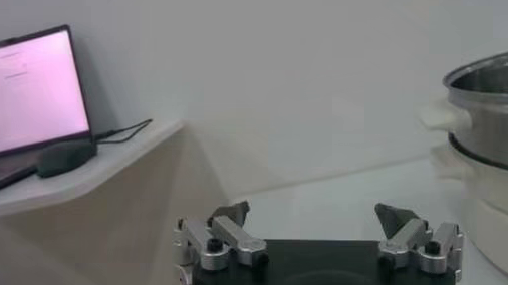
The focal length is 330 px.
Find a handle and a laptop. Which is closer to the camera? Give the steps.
Handle: pixel (442, 116), depth ≈ 35.9 cm
Laptop: pixel (33, 115), depth ≈ 69.2 cm
Compare the depths: 35.9 < 69.2
Closer: handle
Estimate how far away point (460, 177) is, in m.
0.371
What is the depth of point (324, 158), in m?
0.735
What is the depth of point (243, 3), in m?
0.657
